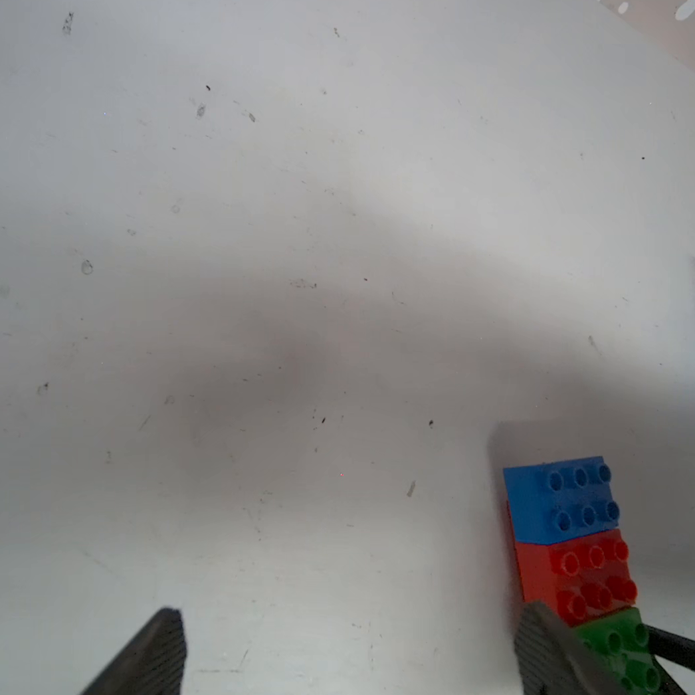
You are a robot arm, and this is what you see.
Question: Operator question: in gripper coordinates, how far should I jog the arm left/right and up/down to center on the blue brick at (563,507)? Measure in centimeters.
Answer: right by 10.1 centimeters / down by 5.9 centimeters

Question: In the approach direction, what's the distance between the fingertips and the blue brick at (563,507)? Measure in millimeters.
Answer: 96 millimeters

